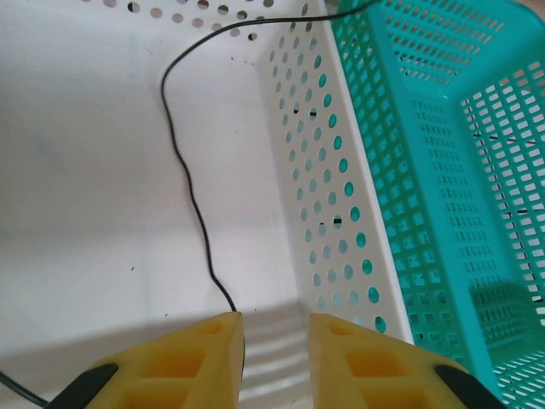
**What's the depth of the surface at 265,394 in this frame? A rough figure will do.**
0.20 m

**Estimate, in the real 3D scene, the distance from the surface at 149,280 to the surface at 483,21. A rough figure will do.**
0.37 m

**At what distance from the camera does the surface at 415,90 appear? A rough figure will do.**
0.38 m

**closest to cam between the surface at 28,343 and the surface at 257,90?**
the surface at 28,343

